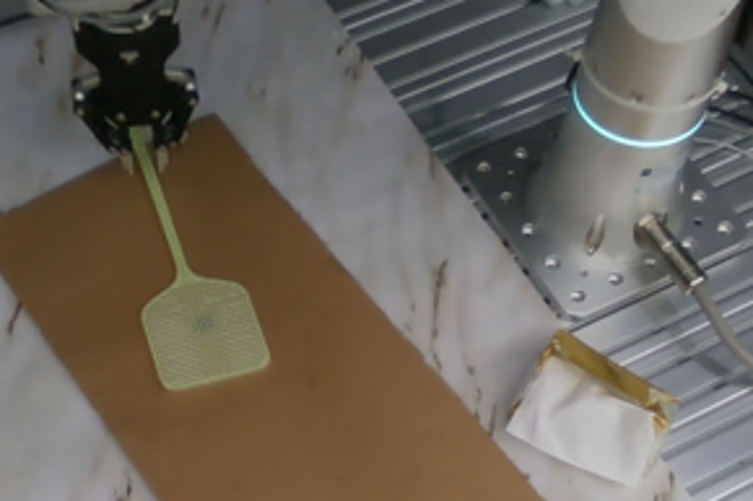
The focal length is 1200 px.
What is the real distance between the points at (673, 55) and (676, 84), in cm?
3.5
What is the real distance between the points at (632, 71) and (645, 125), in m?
0.064
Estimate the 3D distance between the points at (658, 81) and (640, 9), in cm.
7.6
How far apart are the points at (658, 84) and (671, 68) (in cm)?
2.0
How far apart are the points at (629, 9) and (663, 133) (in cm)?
14.1
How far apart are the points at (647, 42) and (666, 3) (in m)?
0.045
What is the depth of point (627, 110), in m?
1.055
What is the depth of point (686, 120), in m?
1.074
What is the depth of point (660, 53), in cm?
99.1
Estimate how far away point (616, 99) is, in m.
1.052
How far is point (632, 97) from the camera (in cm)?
104.1
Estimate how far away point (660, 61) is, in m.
0.998
